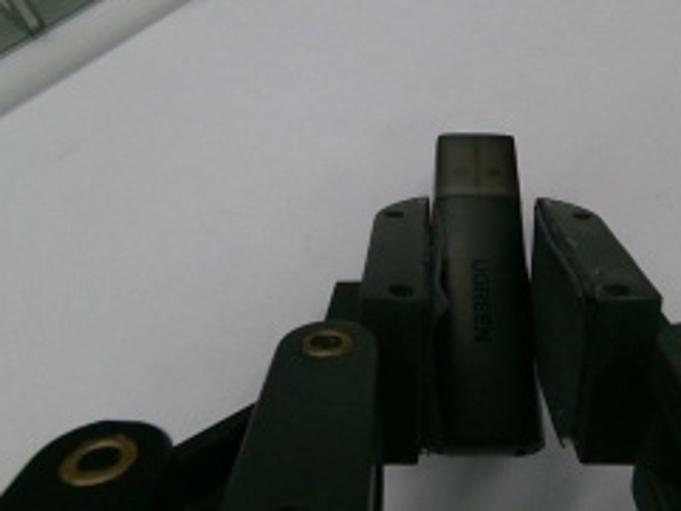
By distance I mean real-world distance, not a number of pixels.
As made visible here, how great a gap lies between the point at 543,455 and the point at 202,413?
0.214ft

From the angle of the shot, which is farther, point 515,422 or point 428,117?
point 428,117

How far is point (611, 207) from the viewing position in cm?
13.6

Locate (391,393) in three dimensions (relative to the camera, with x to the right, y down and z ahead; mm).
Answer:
(7, 18, 78)

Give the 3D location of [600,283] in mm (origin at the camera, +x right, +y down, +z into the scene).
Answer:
(33, 4, 74)

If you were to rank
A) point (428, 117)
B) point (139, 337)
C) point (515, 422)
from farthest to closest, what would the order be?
1. point (428, 117)
2. point (139, 337)
3. point (515, 422)

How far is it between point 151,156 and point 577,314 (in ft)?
0.390

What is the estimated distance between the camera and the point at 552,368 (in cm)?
8.5

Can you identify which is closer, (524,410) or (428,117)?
(524,410)

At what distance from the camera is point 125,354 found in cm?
13.2

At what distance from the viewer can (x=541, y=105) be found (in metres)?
0.154

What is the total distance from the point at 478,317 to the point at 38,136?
12.9cm

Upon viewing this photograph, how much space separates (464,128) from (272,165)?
4.9 cm

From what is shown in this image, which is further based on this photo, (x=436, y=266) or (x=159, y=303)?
(x=159, y=303)

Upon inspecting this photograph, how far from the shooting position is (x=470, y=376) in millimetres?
86

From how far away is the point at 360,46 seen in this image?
173 mm

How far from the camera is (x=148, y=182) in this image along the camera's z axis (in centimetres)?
15.6

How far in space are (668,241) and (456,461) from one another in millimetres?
69

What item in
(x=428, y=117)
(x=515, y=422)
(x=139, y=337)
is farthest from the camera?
(x=428, y=117)

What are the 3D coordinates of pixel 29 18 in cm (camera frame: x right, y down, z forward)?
(-8.4, -6.6, 18.4)

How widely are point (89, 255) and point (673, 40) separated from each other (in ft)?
0.533

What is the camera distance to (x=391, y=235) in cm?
9.3

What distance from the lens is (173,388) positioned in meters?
0.127
